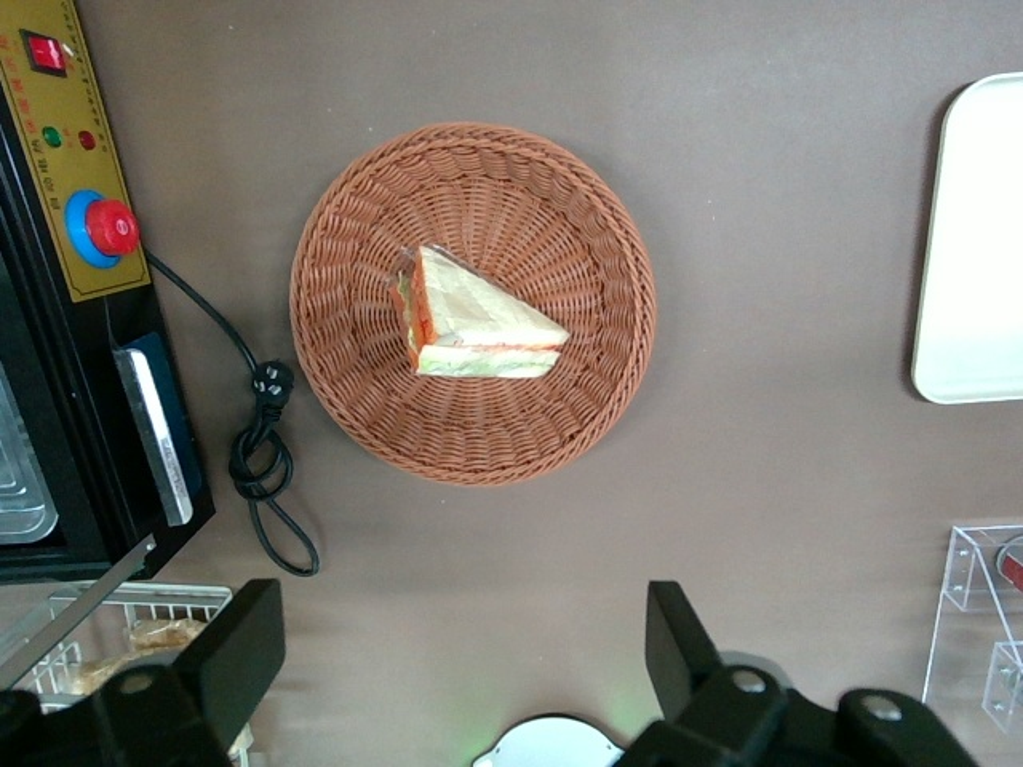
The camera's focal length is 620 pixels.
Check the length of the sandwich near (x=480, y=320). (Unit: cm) 13.7
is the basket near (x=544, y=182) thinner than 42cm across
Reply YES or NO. YES.
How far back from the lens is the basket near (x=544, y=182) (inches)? 19.0
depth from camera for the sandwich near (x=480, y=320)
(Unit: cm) 45.4
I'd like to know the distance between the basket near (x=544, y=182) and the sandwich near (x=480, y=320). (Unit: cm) 12.4
